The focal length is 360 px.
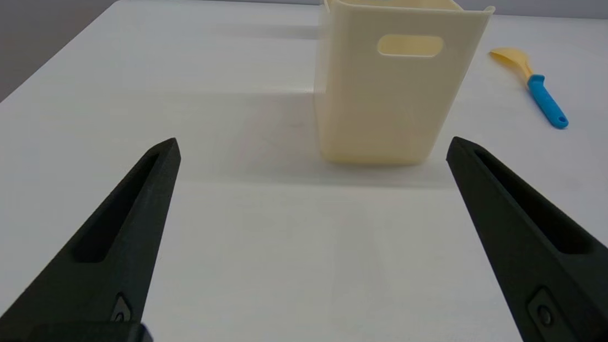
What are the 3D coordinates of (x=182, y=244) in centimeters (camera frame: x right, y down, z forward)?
(-7.7, 4.6, 22.1)

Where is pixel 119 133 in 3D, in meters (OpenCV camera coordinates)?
(-0.159, -0.032, 0.299)

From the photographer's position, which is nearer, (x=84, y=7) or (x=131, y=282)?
(x=131, y=282)

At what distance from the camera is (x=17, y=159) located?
0.878 feet

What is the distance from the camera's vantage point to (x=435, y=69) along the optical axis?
23.2 cm

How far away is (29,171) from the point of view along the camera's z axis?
25.9 cm

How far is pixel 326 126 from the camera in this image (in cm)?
27.3

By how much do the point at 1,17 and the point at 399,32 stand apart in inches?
26.19

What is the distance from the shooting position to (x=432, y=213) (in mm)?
254

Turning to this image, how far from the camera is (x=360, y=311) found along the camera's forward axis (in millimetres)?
197

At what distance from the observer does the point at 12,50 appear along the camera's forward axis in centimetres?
58.9

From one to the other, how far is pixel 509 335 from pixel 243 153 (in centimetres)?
21.2

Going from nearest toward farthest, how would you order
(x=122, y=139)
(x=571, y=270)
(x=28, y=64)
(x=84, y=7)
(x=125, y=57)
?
(x=571, y=270), (x=122, y=139), (x=125, y=57), (x=84, y=7), (x=28, y=64)

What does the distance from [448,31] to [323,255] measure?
0.156 m

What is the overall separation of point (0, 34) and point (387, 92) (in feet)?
2.214

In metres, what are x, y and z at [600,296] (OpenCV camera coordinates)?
(0.054, 0.023, 0.067)

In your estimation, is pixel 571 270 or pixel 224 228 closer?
pixel 571 270

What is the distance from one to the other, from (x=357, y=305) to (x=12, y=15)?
696mm

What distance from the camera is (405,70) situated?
23.2cm

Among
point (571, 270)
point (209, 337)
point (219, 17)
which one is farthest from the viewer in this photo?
point (219, 17)

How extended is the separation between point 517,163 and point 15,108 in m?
0.451

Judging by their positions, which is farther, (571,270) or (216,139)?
(216,139)

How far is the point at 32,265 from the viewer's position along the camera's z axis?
0.203 m
